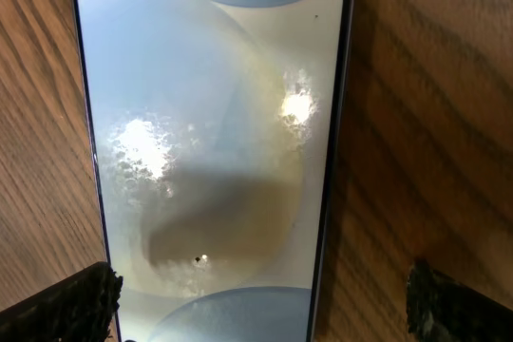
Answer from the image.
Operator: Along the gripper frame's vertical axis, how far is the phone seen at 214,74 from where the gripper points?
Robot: The TCP, moving up or down in the gripper's own frame to center on the phone seen at 214,74, needs to go 59 mm up.
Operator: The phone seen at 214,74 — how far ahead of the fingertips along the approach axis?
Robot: For the fingertips to be even with the phone seen at 214,74, the arm must advance 14 mm.
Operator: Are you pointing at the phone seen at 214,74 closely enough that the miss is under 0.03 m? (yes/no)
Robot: no
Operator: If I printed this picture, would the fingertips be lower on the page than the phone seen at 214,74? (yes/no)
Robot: Yes.
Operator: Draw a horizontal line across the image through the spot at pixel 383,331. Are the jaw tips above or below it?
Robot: The jaw tips appear above the spot at pixel 383,331 in the image.
